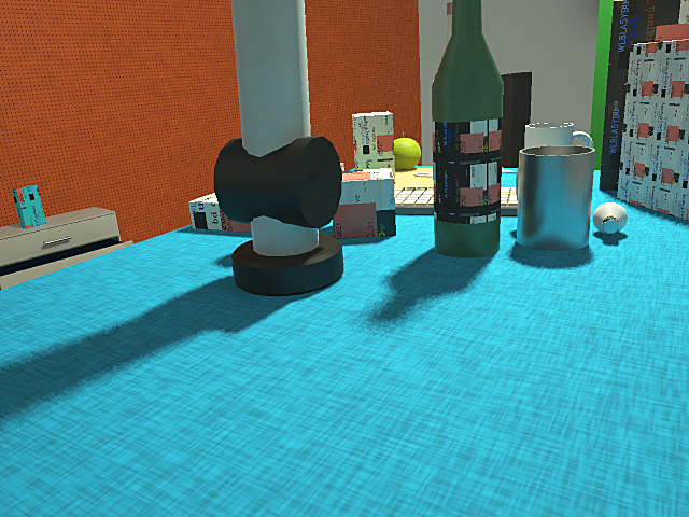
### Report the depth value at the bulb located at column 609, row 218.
25.2 inches.

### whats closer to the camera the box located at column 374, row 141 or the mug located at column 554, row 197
The mug.

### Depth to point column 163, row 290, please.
23.3 inches.

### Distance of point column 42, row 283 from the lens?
25.2 inches.

